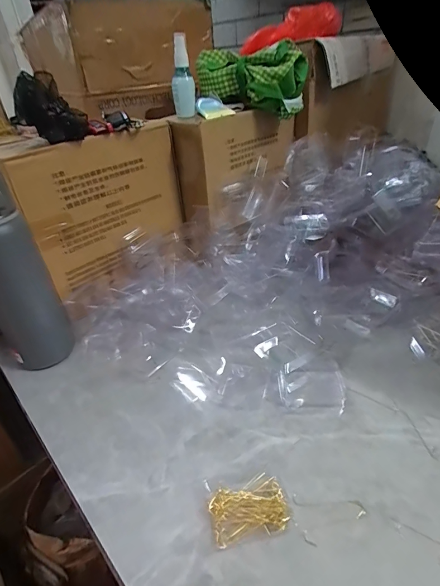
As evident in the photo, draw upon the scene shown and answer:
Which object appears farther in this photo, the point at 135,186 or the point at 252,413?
the point at 135,186

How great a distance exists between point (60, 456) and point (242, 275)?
0.361 metres

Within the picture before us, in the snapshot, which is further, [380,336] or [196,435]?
[380,336]

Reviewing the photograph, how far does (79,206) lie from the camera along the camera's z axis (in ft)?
1.769

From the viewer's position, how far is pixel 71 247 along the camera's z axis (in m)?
0.552

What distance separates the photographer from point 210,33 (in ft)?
2.549

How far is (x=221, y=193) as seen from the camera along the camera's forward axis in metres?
0.661

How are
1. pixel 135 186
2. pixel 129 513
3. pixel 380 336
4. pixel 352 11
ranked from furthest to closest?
1. pixel 352 11
2. pixel 135 186
3. pixel 380 336
4. pixel 129 513

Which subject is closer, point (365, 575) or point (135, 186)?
point (365, 575)

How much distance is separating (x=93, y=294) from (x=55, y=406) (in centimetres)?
21.1

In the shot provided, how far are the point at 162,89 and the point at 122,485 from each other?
77.9 cm

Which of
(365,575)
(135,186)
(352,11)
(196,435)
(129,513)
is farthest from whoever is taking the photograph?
(352,11)

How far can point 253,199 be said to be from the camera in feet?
2.113

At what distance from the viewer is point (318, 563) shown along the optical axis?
0.284m

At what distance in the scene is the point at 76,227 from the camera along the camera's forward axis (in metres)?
0.547

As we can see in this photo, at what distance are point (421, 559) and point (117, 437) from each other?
31.7 centimetres

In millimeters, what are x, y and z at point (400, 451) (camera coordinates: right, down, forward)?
(190, 166, 357)

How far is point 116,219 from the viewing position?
1.955 ft

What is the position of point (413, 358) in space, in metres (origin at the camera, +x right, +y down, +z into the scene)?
(0.266, 0.089, 0.468)

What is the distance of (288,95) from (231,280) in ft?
1.147

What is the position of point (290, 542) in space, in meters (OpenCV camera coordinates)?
(0.062, 0.218, 0.297)

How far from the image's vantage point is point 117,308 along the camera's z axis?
59.1 centimetres

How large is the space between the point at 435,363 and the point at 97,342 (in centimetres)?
47.9
